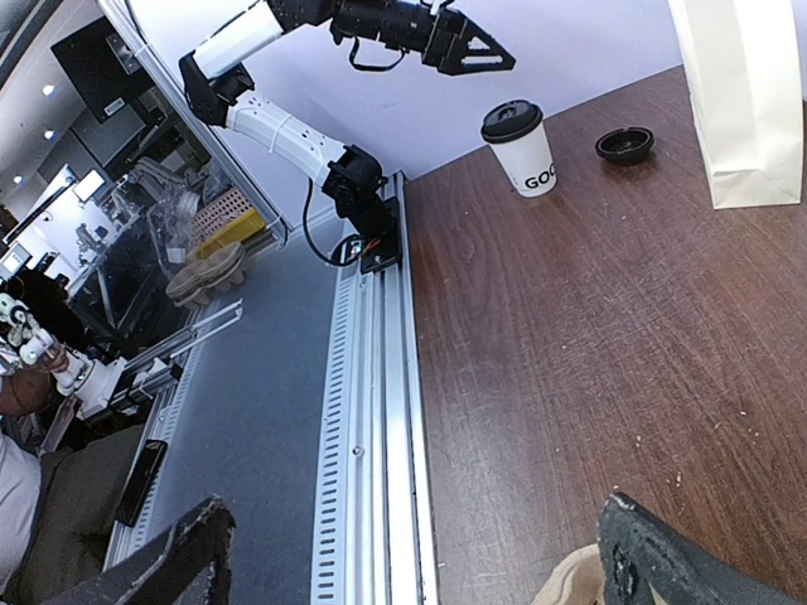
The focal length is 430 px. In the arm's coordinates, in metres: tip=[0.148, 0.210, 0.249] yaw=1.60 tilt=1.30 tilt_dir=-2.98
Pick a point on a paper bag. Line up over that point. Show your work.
Paper bag: pixel (738, 43)
Going straight down, the gripper lands: below the image
Error right in the image ≈ 0.314 m
Error up in the image ≈ 0.310 m
Image right, in the arm's axes = (cos(yaw), sin(yaw)) = (cos(1.60), sin(1.60)) = (-0.029, 1.000)
Image up, in the arm's axes = (-sin(yaw), cos(yaw)) = (-1.000, -0.029)
Move = error right × image right + error up × image up = 0.314 × (-0.029, 1.000) + 0.310 × (-1.000, -0.029) = (-0.319, 0.305) m
Target = tip + move = (0.148, 0.210) + (-0.319, 0.305) = (-0.171, 0.515) m
Length of the move = √((-0.319)² + 0.305²) = 0.441 m
Lined up already (within 0.02 m)? 0.441 ≥ 0.02, so no
